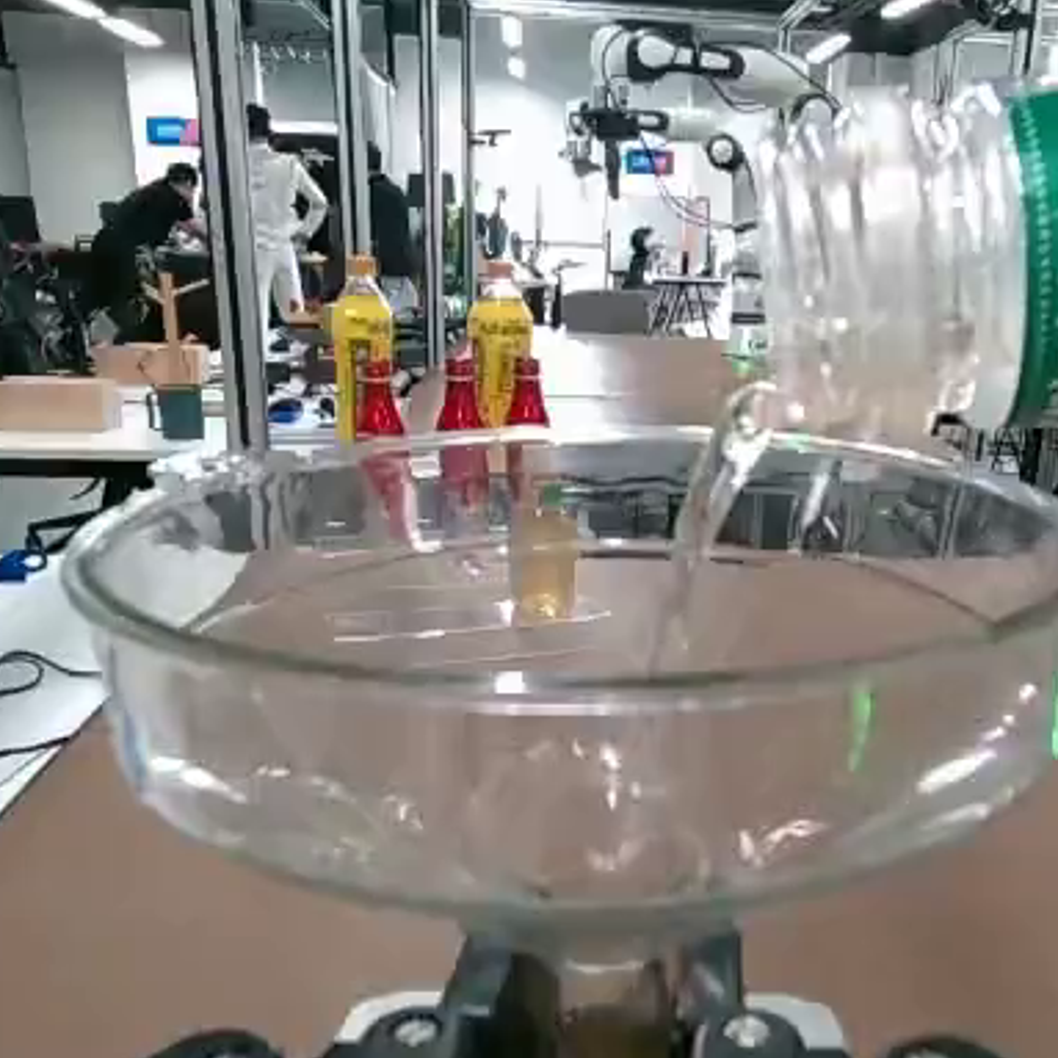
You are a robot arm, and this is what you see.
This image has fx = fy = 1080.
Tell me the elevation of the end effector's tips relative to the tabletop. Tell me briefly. The fingertips are 0.309 m off the tabletop.
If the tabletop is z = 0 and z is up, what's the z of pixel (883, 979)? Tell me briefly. Pixel (883, 979) is 0.000 m above the tabletop.
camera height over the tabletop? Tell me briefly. The camera is 0.408 m above the tabletop.
